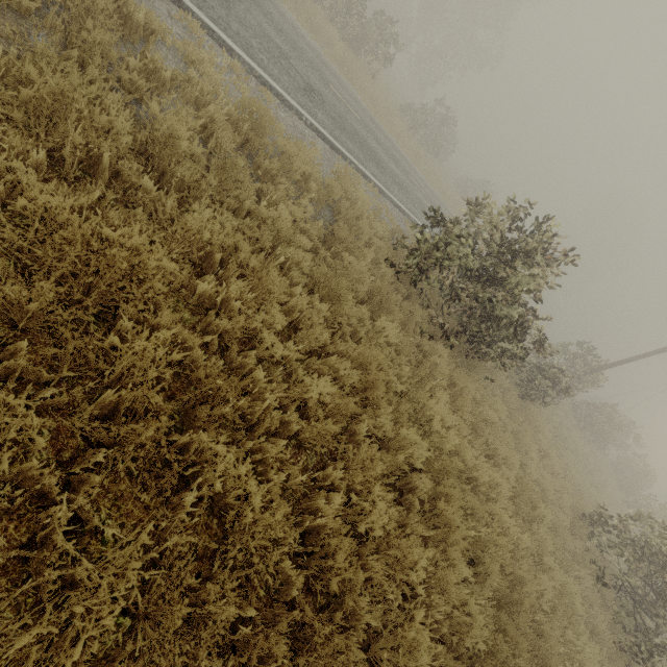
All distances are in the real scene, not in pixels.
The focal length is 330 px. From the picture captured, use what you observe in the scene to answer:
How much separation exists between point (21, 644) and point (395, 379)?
5119 millimetres

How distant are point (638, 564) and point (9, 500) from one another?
1347 centimetres

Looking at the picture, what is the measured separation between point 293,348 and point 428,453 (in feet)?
8.01

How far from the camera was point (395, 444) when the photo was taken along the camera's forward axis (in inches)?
197

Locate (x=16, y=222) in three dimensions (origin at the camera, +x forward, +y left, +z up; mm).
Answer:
(2662, 2533, 886)

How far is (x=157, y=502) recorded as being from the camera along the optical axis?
8.37ft

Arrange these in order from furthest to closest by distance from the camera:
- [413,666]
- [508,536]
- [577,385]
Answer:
[577,385] > [508,536] > [413,666]

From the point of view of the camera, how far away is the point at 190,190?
166 inches

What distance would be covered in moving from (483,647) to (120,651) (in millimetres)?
4075

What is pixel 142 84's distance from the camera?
4.04m

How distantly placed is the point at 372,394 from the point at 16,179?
419 cm

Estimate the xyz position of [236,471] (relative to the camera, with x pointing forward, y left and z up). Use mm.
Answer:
(2654, 776, -1099)

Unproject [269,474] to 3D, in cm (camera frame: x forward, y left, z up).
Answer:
(317, 61, -134)

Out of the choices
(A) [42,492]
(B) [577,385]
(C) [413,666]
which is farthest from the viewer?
(B) [577,385]

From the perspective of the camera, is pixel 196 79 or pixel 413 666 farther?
pixel 196 79

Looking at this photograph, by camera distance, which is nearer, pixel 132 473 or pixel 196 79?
pixel 132 473

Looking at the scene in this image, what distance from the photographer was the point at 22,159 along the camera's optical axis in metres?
2.68

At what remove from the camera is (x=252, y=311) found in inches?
153

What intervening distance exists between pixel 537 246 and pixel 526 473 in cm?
626

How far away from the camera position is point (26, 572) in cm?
191

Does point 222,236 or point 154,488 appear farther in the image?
point 222,236

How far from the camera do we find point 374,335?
20.1 ft

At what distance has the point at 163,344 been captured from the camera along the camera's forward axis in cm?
290
